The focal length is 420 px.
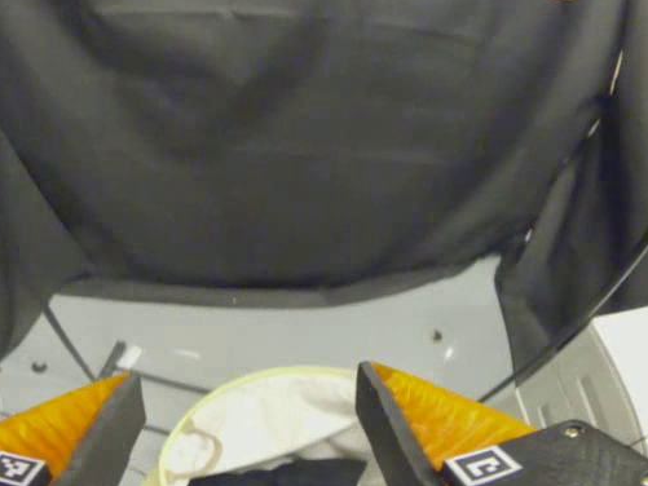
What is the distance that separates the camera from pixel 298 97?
89.1 centimetres

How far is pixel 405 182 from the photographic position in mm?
1123

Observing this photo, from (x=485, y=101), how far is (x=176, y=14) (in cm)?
82.3

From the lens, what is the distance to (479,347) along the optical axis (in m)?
1.168

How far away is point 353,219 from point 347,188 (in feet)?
0.392

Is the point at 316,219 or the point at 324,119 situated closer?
the point at 324,119

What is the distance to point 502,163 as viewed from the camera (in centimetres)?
117.0

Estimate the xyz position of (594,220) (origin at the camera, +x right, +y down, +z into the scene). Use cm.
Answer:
(87.0, -3.5, 111.4)

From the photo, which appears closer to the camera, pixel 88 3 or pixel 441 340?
pixel 88 3

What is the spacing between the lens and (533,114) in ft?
3.537

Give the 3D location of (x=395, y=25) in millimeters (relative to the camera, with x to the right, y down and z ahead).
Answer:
(186, -549, 814)

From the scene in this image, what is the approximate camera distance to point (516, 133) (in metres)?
1.107

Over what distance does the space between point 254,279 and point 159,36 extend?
0.850 m

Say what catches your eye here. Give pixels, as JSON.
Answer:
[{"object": "white laundry hamper", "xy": [261, 409]}]

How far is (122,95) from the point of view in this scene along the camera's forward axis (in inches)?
31.65

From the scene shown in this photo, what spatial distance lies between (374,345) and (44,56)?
121.0cm

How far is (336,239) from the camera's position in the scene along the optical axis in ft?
3.960

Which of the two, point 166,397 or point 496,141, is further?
point 496,141
